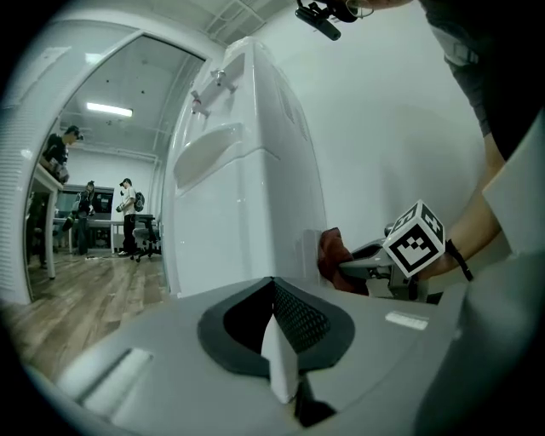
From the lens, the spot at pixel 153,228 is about 1533 millimeters away.
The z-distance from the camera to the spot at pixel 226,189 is 159 millimeters.
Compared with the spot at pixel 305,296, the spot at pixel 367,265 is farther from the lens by 103 millimeters.
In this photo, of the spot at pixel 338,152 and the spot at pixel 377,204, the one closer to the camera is the spot at pixel 377,204.
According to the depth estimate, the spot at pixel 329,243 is 254 millimeters from the camera.
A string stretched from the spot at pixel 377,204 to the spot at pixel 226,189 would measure 350 millimeters.
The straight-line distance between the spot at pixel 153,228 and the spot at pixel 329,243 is 2303 millimeters.
